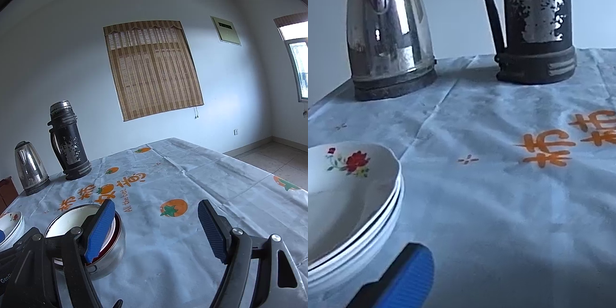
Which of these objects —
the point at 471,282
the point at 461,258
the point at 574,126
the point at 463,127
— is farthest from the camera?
the point at 463,127

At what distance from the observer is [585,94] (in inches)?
18.08

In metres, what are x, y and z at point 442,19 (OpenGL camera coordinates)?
(-0.137, 0.724, -1.814)

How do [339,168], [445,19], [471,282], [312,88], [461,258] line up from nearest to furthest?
[471,282], [461,258], [339,168], [445,19], [312,88]

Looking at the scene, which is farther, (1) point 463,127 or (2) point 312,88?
(2) point 312,88

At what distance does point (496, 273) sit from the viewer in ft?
0.71

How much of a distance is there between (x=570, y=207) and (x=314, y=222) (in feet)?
0.70

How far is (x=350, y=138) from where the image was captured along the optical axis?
0.46m

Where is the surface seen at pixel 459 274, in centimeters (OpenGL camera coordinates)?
(-0.5, -7.9, -22.2)

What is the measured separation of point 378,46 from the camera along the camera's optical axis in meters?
0.56

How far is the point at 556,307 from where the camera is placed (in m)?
0.18

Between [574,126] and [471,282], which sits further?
[574,126]

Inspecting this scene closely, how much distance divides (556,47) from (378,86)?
0.30m

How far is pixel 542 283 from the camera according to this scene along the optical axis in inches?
7.92

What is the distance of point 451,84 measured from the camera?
23.20 inches

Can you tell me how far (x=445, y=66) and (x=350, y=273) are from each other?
0.55 metres

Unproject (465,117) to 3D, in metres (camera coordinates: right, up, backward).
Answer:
(0.005, 0.046, -0.449)

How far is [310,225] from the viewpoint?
0.27m

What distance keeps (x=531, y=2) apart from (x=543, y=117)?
0.617 feet

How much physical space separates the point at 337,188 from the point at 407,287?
229 millimetres

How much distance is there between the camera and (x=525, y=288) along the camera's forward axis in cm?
20.0

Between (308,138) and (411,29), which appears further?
(411,29)

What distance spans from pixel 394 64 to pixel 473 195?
355 millimetres
